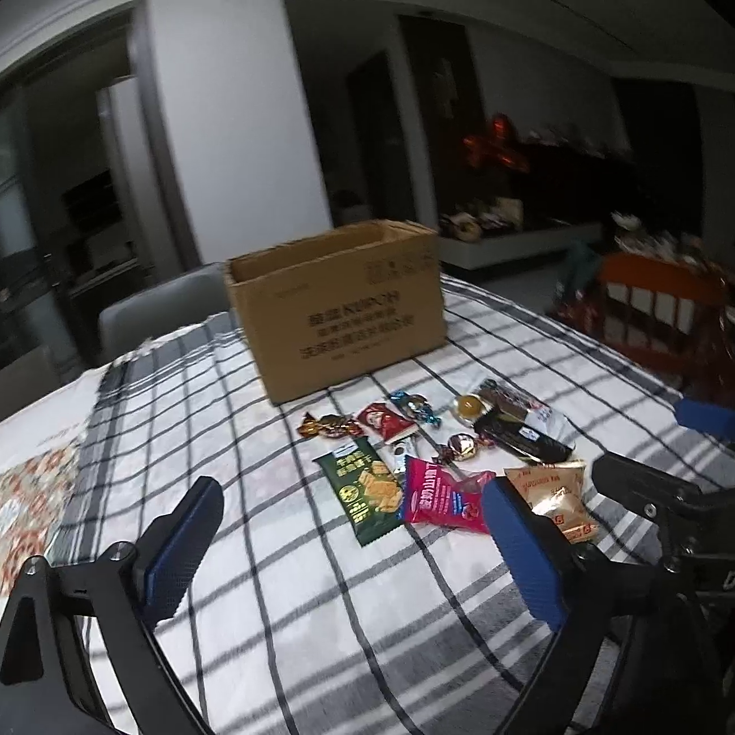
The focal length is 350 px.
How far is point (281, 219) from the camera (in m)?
1.365
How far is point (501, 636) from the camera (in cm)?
15.4
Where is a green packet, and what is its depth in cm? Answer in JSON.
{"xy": [370, 496], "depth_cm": 25.3}
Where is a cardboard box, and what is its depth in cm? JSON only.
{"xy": [338, 305], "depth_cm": 35.4}
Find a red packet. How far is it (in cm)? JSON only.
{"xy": [436, 498], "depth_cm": 22.4}
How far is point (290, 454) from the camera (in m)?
0.326
